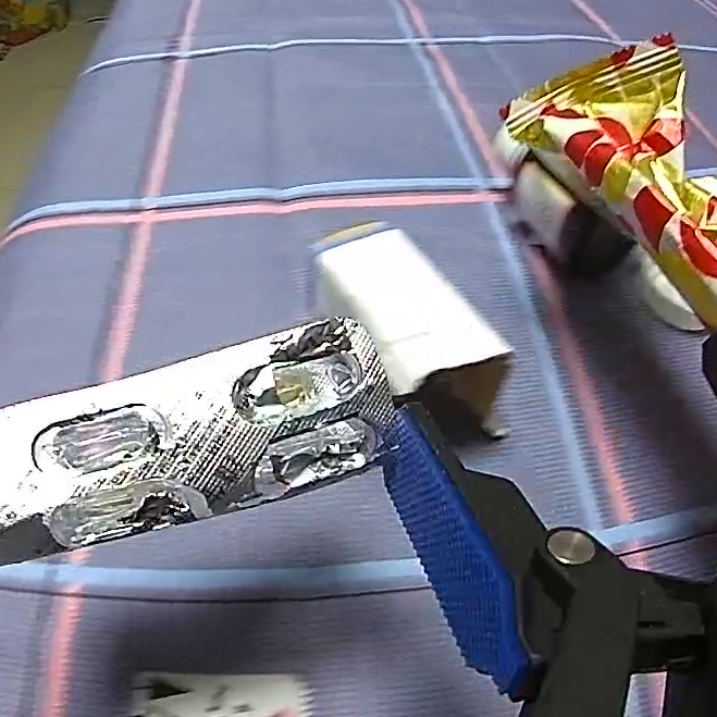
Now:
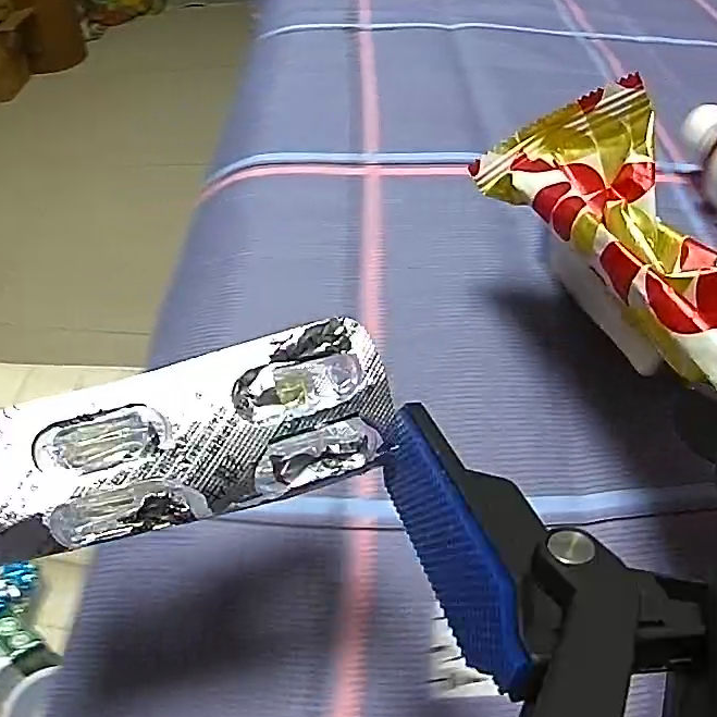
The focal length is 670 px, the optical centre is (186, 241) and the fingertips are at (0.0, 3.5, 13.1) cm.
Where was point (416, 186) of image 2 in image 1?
[188, 231]
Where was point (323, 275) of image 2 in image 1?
[81, 334]
